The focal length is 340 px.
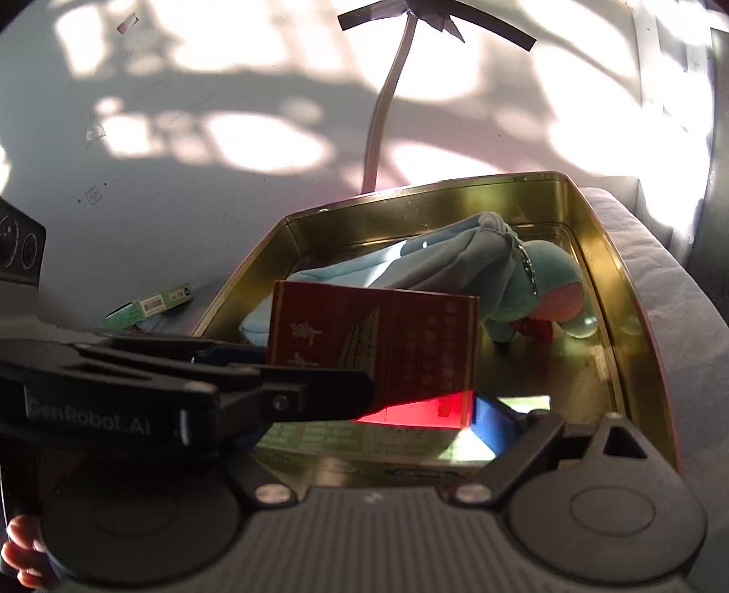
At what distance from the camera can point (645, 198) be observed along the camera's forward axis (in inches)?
12.73

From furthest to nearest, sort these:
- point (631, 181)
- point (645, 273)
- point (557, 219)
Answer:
point (631, 181) > point (557, 219) > point (645, 273)

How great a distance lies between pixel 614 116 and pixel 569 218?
0.200 m

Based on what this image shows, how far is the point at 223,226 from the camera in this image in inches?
15.80

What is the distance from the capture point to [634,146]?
295mm

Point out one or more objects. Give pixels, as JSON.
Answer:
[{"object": "green carton", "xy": [365, 443]}]

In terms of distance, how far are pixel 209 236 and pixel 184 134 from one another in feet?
0.470

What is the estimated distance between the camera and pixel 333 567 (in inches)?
1.61

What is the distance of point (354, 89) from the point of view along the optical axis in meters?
0.289

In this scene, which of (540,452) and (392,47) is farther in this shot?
(392,47)

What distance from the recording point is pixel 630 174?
32.4 cm

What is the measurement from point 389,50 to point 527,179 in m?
0.184

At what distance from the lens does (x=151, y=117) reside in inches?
11.33

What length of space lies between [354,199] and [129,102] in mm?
314

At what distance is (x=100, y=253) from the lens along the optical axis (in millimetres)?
418

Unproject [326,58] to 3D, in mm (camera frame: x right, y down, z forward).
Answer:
(-46, -256, 264)

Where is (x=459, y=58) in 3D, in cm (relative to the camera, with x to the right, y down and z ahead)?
(8.6, -25.8, 26.1)

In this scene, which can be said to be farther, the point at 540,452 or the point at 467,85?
the point at 467,85
